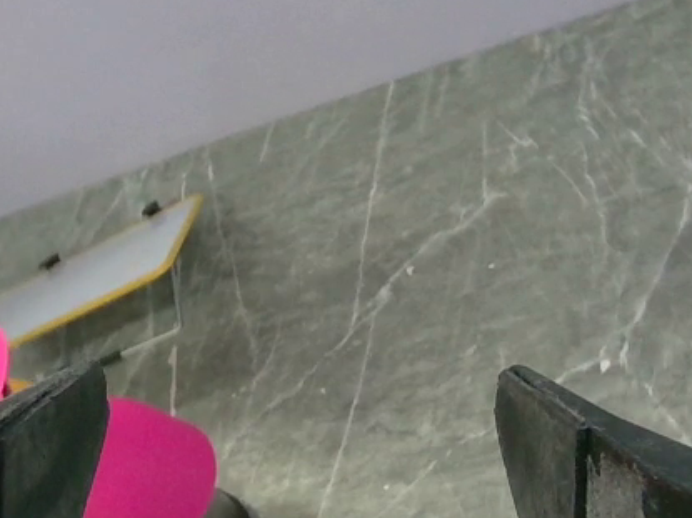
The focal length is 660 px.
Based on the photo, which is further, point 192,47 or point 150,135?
point 150,135

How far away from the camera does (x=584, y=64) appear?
685mm

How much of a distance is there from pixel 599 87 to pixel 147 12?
17.93 inches

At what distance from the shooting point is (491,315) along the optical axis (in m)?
0.58

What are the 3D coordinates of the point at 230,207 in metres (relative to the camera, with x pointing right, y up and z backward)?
(-0.133, 0.059, -0.757)

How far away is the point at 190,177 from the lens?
31.69 inches

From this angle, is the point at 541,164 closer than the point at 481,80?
Yes

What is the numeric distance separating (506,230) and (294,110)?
31.4cm

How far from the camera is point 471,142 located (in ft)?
2.25

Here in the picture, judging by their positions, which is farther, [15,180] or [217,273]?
[15,180]

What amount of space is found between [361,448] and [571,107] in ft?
1.29

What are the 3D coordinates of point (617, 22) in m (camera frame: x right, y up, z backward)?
(0.281, 0.244, -0.697)

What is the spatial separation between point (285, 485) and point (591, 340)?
0.29 metres

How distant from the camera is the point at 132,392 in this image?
0.67 meters

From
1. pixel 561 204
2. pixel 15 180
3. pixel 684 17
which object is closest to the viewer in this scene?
pixel 561 204

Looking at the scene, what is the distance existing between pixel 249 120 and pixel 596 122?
39.3cm

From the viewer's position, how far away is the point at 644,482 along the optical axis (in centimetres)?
8.0

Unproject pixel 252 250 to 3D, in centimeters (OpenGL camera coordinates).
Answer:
(-10.2, 0.9, -71.3)

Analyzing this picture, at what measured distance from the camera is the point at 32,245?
849mm

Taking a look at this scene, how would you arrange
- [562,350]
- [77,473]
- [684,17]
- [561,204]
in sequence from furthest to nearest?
[684,17] > [561,204] > [562,350] > [77,473]

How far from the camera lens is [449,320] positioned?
0.59 meters

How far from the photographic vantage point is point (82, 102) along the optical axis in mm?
751
